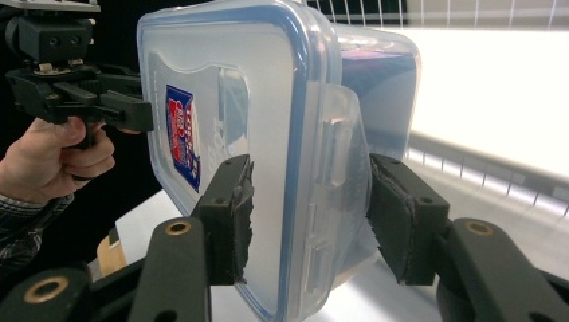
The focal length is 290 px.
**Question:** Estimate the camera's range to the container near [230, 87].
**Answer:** Estimated at 12.2 centimetres.

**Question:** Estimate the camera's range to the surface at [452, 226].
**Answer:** Estimated at 6.8 centimetres.

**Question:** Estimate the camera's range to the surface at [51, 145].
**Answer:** Estimated at 25.3 centimetres.

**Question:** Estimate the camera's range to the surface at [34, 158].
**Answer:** Estimated at 26.2 centimetres.

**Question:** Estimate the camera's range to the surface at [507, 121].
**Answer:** Estimated at 38.5 centimetres.

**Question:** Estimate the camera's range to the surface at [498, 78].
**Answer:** Estimated at 38.9 centimetres.

